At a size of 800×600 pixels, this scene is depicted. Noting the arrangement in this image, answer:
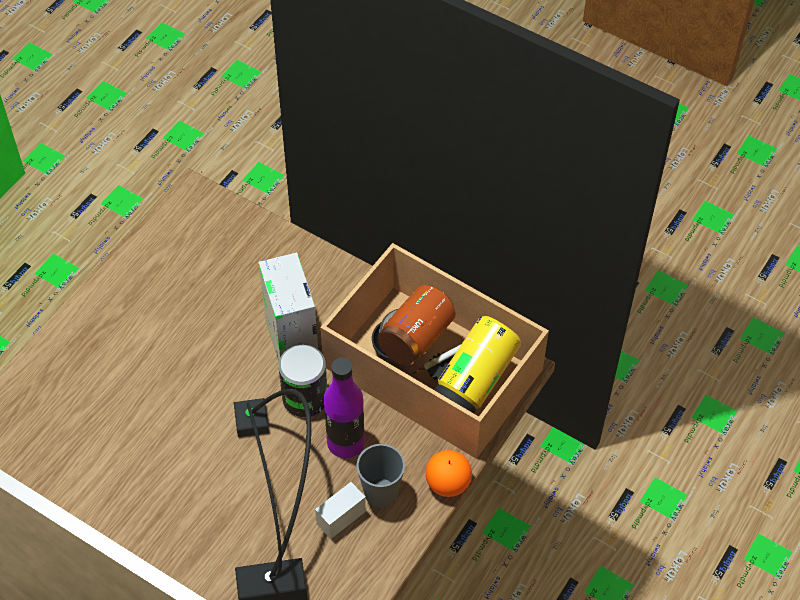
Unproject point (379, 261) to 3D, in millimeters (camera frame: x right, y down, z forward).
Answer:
(-33, -63, 2494)

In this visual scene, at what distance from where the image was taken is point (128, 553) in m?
2.013

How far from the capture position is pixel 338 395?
229.2cm

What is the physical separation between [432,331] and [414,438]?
0.591 feet

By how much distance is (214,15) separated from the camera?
3988mm

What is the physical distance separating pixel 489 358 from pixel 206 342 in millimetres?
495

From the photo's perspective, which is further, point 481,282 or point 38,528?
point 481,282

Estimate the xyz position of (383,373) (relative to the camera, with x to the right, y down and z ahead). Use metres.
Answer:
(-0.026, 0.115, 2.407)

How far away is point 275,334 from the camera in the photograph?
244.9 cm

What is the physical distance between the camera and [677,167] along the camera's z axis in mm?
3712

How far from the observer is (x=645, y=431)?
10.848 ft

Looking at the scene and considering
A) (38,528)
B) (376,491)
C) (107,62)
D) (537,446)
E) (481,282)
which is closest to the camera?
(38,528)

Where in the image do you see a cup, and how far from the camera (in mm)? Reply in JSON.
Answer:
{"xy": [380, 474], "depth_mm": 2394}

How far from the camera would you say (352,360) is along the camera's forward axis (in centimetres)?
244.0

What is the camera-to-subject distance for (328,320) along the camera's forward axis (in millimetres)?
2430

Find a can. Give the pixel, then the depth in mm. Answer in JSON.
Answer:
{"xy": [303, 379], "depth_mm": 2381}

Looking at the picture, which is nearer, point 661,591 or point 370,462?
point 370,462

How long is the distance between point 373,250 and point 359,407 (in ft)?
2.998

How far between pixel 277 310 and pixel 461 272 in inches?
29.83
